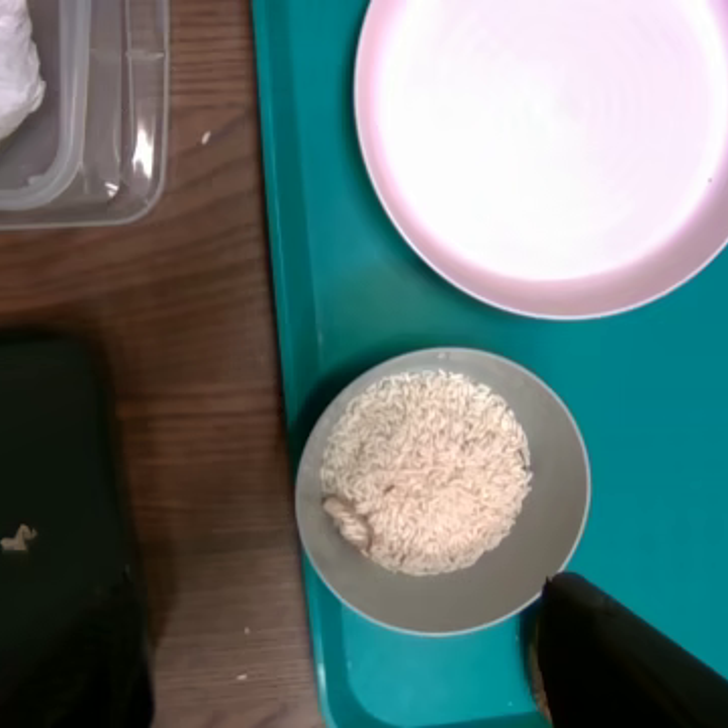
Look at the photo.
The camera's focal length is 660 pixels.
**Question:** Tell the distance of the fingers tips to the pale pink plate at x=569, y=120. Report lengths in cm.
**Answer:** Something like 26.3 cm.

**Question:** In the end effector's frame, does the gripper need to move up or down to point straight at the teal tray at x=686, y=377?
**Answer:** Go down.

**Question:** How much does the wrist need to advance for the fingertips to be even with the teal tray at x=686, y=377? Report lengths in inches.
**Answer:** Roughly 8.3 in ahead of the tips.

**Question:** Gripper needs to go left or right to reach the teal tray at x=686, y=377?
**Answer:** Right, I think.

